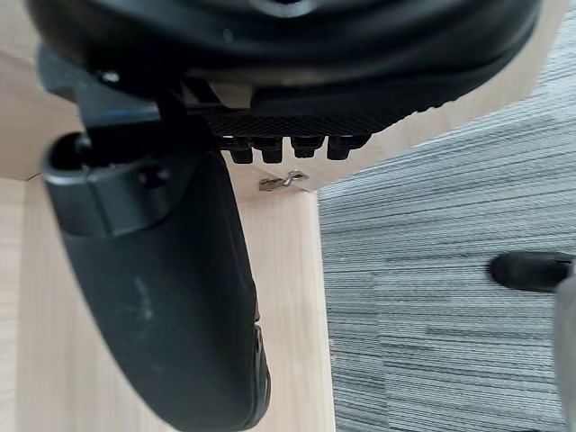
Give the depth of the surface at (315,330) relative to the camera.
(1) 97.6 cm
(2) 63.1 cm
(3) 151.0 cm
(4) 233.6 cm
2
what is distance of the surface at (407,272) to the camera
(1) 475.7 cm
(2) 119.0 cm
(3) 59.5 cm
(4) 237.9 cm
3
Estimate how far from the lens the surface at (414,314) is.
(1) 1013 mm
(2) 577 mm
2
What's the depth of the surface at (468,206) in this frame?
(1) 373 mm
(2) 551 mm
2
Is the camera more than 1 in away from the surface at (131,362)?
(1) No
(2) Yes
2
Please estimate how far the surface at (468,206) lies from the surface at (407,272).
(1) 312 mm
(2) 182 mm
2
